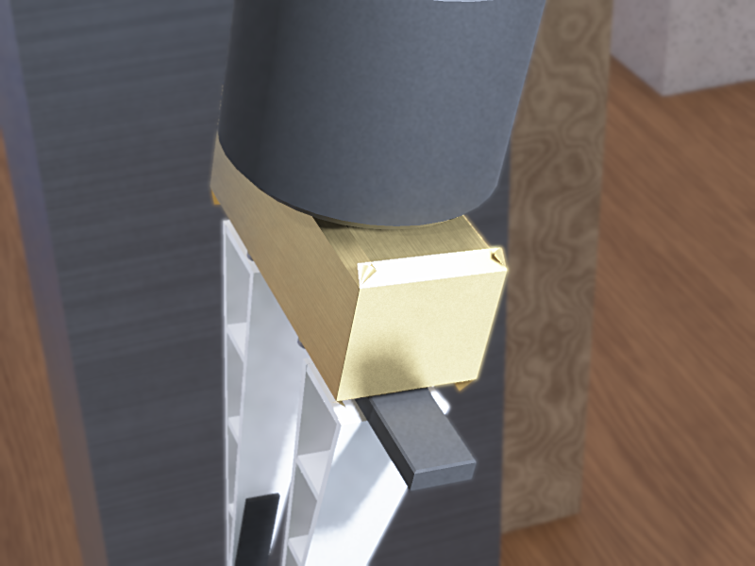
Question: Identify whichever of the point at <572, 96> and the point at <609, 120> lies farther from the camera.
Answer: Comparing how far the point at <572, 96> and the point at <609, 120> are from the camera, the farther is the point at <609, 120>.

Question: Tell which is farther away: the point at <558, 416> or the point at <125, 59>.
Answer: Out of the point at <558, 416> and the point at <125, 59>, the one further from the camera is the point at <558, 416>.

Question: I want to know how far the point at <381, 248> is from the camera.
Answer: The point at <381, 248> lies at roughly 29.2 centimeters from the camera.

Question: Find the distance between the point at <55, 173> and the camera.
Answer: The point at <55, 173> appears at a camera distance of 77.8 centimeters.

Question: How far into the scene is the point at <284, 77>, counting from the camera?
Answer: The camera's distance to the point at <284, 77> comes out to 28.1 centimeters.

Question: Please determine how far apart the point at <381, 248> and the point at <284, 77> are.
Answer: A straight line from the point at <381, 248> to the point at <284, 77> would be 4.0 centimeters long.

